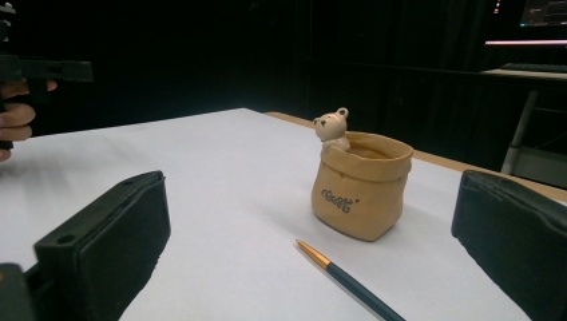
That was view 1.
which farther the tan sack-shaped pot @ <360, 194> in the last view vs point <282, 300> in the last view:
The tan sack-shaped pot @ <360, 194> in the last view.
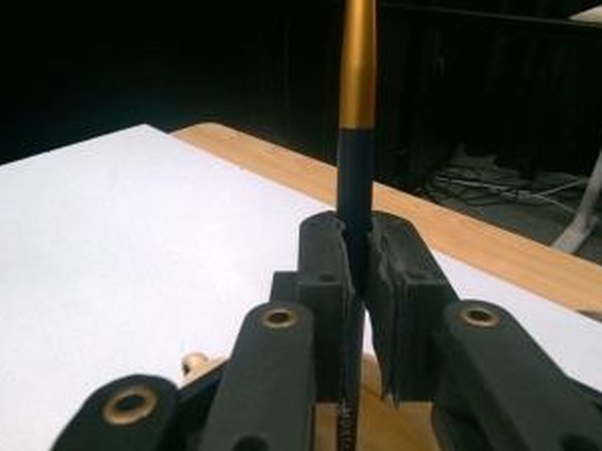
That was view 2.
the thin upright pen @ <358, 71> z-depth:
9.2 centimetres.
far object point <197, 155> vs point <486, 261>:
Point <197, 155>.
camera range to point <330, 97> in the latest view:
146.6 centimetres.
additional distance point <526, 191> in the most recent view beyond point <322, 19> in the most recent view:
43.4 centimetres.
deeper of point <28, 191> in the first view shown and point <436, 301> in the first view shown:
Point <28, 191> in the first view shown.
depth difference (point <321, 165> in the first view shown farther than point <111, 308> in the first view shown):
20.5 centimetres.
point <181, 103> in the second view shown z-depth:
109.9 centimetres.
